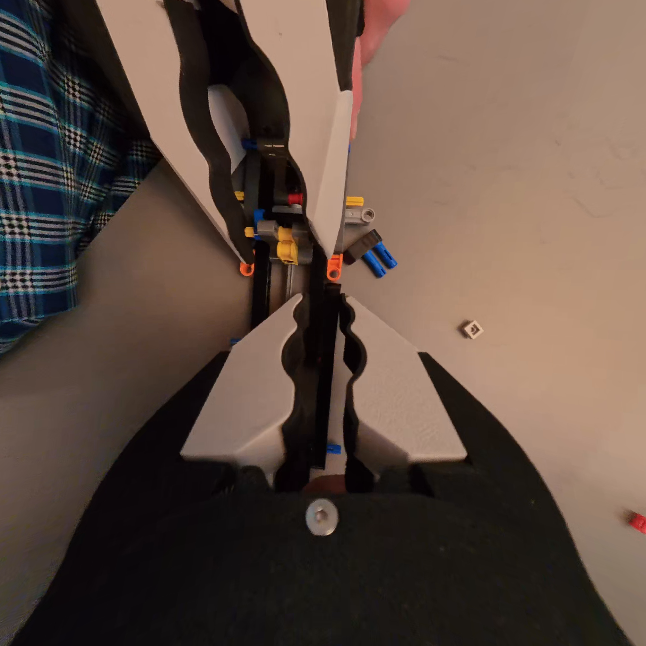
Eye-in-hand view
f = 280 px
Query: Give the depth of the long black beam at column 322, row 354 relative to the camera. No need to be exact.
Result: Looks like 16 cm.
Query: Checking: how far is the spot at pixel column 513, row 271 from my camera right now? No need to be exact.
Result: About 16 cm from the camera.
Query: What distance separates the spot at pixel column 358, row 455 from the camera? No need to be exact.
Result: The depth is 8 cm.
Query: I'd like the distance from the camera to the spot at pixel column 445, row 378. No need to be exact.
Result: Estimated at 8 cm.
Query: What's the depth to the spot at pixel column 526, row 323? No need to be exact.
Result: 16 cm or so.
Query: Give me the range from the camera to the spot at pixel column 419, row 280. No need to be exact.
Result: Estimated at 16 cm.
